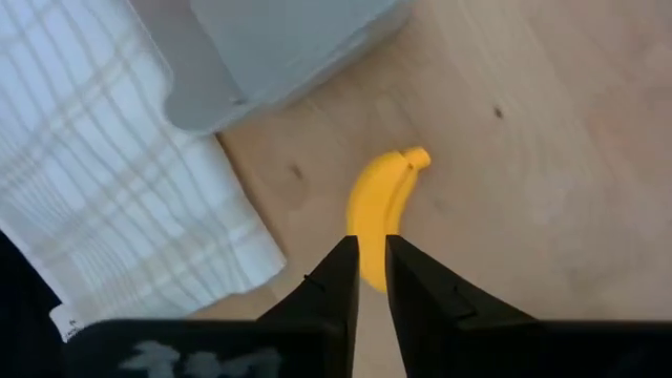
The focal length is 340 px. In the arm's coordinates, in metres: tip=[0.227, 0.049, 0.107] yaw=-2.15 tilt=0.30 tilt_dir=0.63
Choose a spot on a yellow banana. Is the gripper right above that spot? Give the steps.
Yellow banana: at (383, 205)
Going straight down, the gripper lands at: (398, 188)
Offset right in the picture ~ -0.008 m
Offset up in the picture ~ -0.010 m
Picture right, in the arm's axes = (cos(yaw), sin(yaw)) = (cos(-2.15), sin(-2.15)) = (-0.547, -0.837)
Picture up, in the arm's axes = (-sin(yaw), cos(yaw)) = (0.837, -0.547)
Move = offset right * picture right + offset up * picture up = -0.008 * (-0.547, -0.837) + (-0.010) * (0.837, -0.547) = (-0.004, 0.012) m
Goal = tip + move = (0.227, 0.049) + (-0.004, 0.012) = (0.223, 0.061) m
Length of the move = sqrt((-0.004)**2 + 0.012**2) = 0.013 m
Lined up (within 0.02 m)? 0.013 < 0.02, so yes
